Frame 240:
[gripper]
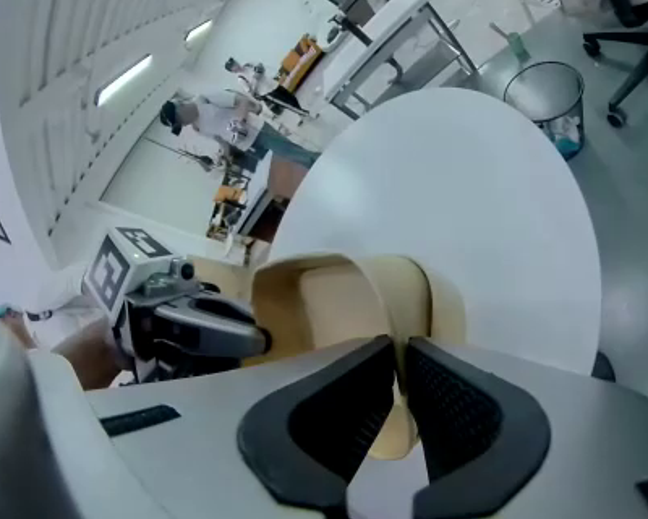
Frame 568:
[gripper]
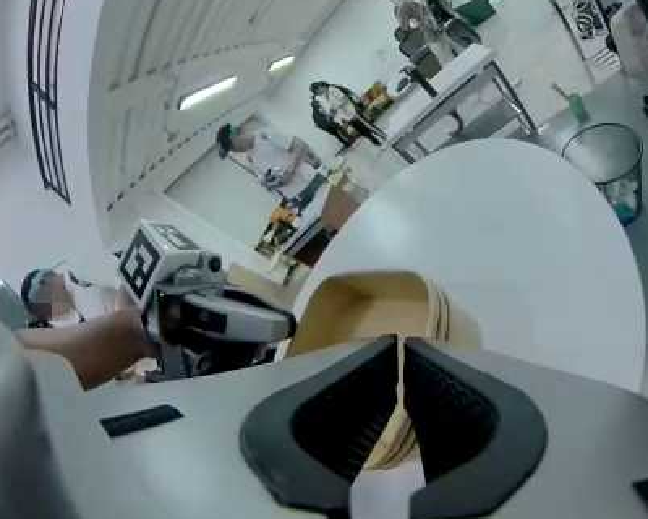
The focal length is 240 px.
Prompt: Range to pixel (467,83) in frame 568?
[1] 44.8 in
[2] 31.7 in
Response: 2

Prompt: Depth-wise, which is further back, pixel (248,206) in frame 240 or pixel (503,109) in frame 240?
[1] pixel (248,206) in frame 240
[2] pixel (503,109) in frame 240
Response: 1

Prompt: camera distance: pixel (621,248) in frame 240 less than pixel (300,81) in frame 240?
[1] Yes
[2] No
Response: 1

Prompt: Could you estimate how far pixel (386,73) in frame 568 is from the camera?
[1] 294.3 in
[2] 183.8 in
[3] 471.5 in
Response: 2

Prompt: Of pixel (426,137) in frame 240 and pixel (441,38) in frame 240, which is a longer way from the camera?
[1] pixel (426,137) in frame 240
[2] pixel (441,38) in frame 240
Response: 2

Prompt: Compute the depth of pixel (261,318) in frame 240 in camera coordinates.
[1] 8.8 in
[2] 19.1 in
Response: 1

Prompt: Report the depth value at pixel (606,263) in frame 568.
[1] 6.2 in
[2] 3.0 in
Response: 2

